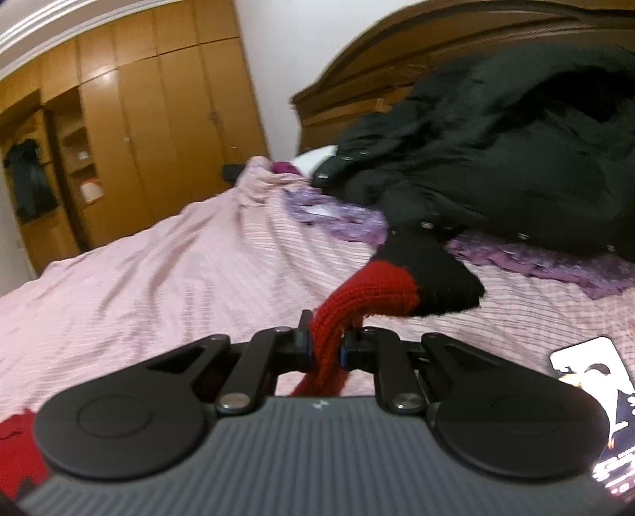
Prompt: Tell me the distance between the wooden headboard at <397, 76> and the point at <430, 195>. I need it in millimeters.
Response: roughly 797 millimeters

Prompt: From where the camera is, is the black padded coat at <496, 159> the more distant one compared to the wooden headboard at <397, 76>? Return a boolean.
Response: false

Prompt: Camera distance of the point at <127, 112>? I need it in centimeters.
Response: roughly 201.5 centimeters

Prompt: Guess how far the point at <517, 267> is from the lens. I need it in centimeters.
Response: roughly 31.3 centimeters

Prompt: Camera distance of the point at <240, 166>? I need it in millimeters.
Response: roughly 2608 millimeters

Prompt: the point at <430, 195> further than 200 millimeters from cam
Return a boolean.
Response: true

